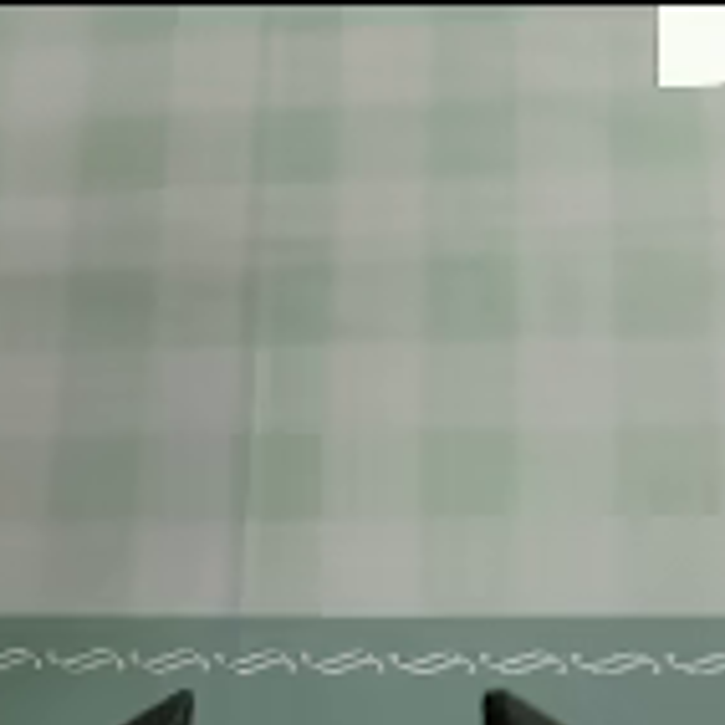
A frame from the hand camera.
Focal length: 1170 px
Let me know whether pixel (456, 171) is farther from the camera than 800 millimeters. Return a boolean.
false
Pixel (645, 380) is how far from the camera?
488 millimeters
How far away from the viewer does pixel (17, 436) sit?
508 millimeters
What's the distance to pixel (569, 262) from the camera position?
510 millimeters
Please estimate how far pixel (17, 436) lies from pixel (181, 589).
103 millimeters
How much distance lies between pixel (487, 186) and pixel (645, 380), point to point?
112 millimeters
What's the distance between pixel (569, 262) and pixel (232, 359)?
150 millimeters
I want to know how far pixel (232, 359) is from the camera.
512 millimeters
